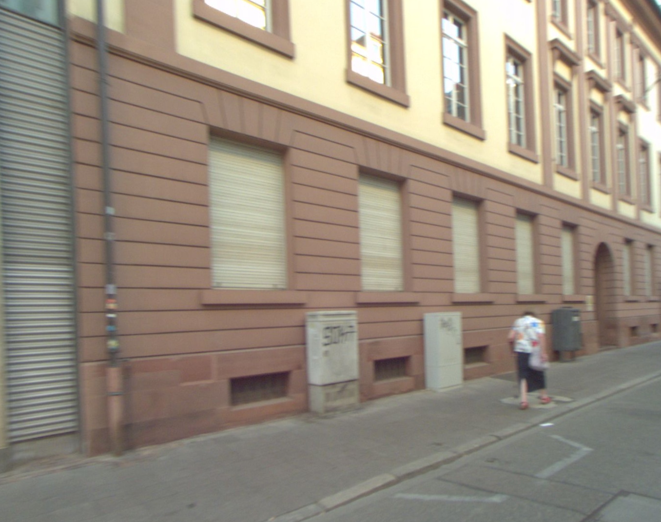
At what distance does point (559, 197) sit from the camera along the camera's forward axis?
42.1 feet

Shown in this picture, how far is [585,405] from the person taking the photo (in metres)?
7.44

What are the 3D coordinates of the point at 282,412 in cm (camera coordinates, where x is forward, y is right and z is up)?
(616, -69, -218)

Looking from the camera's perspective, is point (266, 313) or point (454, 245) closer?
point (266, 313)

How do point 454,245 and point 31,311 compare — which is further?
point 454,245

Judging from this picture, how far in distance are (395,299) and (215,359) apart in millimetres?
3926

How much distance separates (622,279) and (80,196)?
56.5 feet

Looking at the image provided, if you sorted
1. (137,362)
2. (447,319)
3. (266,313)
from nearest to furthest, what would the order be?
1. (137,362)
2. (266,313)
3. (447,319)

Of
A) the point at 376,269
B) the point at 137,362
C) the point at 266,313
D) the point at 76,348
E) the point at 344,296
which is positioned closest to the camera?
the point at 76,348

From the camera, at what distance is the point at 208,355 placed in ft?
18.5

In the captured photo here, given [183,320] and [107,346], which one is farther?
[183,320]

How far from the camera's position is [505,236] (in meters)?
10.7

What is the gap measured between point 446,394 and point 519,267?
495 cm

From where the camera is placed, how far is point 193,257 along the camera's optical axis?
570 centimetres

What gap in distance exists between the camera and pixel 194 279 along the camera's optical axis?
5.64 m

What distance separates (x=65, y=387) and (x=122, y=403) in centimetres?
62

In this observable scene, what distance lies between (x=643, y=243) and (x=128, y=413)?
19.7 m

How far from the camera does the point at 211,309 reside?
5672 millimetres

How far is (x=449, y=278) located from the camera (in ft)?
30.0

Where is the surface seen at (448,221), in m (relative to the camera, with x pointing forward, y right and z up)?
(9.26, 2.43, 0.78)

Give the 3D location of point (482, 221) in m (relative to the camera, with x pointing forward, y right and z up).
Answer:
(10.26, 3.48, 0.88)

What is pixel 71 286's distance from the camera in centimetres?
478

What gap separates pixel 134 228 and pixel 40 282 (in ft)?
3.70
